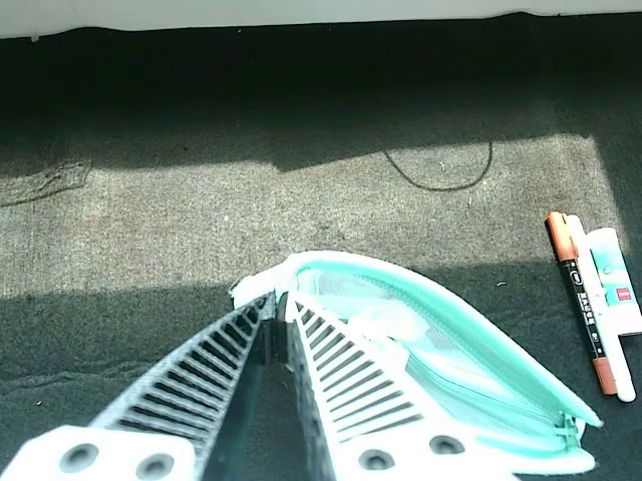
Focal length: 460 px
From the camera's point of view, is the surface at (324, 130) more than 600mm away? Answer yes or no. No
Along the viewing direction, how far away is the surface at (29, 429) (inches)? Roughly 10.4in
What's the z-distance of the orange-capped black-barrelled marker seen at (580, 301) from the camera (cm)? Roughly 30.0cm
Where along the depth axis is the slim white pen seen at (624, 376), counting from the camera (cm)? Roughly 28.8cm
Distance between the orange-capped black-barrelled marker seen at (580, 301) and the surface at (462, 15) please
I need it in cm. Roughly 20.6cm
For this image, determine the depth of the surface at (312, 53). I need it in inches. Roughly 12.5in
